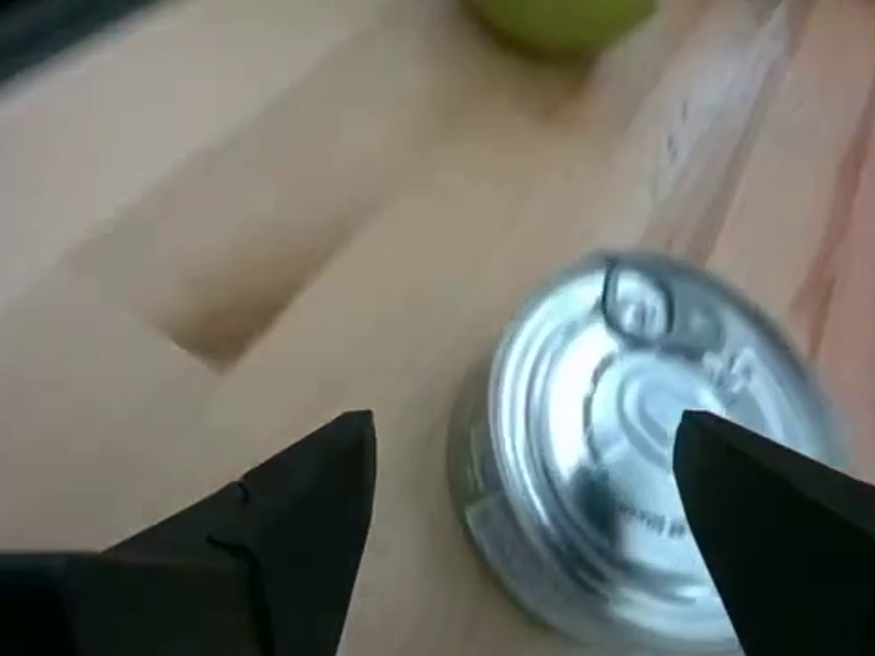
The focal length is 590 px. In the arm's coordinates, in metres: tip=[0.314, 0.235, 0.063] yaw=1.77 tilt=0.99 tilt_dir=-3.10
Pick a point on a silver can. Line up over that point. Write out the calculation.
Silver can: pixel (646, 463)
Going straight down, the gripper lands at: (509, 446)
Gap right in the image ~ 0.029 m
Gap up in the image ~ -0.002 m
Image right, in the arm's axes = (cos(yaw), sin(yaw)) = (cos(1.77), sin(1.77)) = (-0.198, 0.980)
Image up, in the arm's axes = (-sin(yaw), cos(yaw)) = (-0.980, -0.198)
Move = gap right * image right + gap up * image up = 0.029 * (-0.198, 0.980) + (-0.002) * (-0.980, -0.198) = (-0.004, 0.029) m
New position = tip + move = (0.314, 0.235) + (-0.004, 0.029) = (0.310, 0.264) m
Length of the move = sqrt((-0.004)**2 + 0.029**2) = 0.029 m
Lined up already (within 0.02 m)? 0.029 >= 0.02, so no
